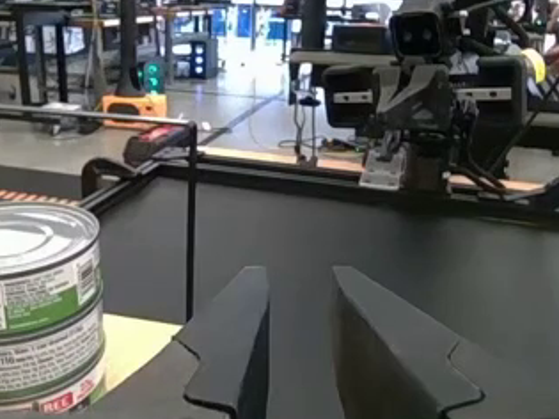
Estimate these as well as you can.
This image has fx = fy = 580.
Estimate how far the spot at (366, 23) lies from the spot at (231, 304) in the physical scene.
about 114.0cm
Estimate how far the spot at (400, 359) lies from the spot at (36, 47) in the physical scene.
about 494.8cm
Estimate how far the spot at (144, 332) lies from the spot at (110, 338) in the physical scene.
about 2.1cm
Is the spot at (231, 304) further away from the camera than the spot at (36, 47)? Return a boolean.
false
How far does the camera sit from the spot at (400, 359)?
about 7.1cm
